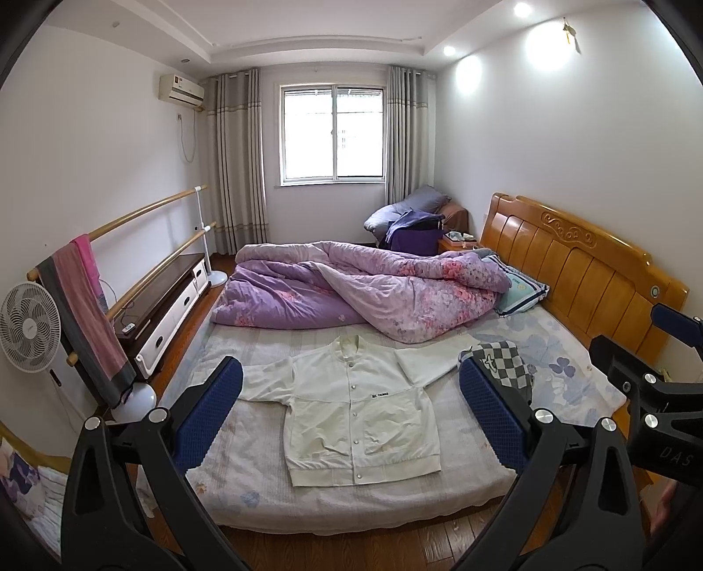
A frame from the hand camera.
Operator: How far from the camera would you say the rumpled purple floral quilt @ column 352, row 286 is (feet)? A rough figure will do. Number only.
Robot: 5
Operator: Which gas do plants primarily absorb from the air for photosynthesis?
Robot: Carbon dioxide
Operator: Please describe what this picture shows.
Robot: The picture shows a bedroom in which a pale jacket is spread out on a bed with a rumpled floral quilt, viewed from behind black robotic grippers.
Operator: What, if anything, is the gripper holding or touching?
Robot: The gripper does not appear to be holding anything.
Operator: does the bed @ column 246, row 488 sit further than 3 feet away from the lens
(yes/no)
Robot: No.
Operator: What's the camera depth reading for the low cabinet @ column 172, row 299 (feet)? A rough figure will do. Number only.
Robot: 6
